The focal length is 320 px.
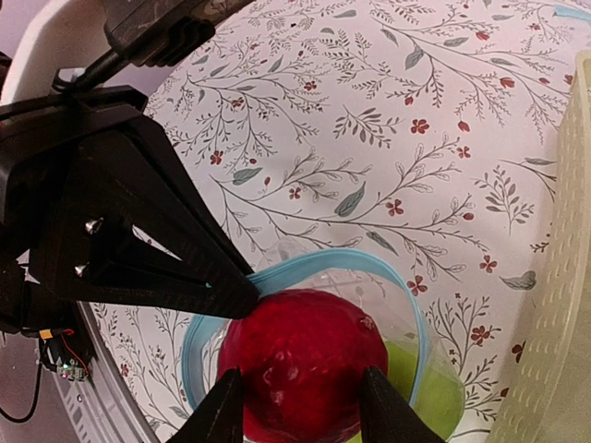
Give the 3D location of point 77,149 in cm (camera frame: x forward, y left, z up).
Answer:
(7.1, 6.1, 1.9)

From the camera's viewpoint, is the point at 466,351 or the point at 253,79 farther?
the point at 253,79

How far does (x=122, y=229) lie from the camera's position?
113 mm

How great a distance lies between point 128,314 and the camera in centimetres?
29.9

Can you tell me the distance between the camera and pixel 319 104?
300 millimetres

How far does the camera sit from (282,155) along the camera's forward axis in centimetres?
29.4

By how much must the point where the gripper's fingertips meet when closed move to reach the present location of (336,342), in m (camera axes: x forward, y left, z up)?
(0.004, -0.012, 0.012)

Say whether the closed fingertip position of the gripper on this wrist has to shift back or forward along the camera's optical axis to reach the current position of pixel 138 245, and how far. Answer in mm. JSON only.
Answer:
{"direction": "forward", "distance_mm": 30}

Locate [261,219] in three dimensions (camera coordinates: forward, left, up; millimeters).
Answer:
(277, 31, 1)

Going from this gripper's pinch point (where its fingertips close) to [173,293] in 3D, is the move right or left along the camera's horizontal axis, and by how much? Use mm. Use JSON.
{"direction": "left", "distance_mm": 46}

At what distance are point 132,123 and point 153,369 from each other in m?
0.259

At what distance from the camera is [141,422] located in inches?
9.67

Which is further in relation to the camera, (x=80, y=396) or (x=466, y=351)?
(x=80, y=396)

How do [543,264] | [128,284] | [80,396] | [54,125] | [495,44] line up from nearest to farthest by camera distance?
[54,125], [128,284], [543,264], [495,44], [80,396]

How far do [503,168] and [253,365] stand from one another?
22.8cm

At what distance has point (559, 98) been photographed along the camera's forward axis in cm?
20.5

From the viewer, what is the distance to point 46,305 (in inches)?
11.91

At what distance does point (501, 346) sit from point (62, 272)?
0.244 m

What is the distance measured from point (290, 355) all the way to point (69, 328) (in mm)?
374

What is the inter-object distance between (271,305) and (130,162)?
0.068 metres

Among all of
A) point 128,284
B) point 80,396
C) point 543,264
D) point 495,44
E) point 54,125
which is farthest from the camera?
point 80,396

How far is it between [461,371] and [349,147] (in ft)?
0.659

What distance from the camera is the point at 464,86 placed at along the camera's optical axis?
247mm

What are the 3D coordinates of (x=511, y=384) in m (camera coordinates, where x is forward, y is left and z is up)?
(0.154, -0.140, -0.108)

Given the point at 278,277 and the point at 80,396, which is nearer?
the point at 278,277

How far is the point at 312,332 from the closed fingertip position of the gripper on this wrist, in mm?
17

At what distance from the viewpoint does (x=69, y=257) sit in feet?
0.282
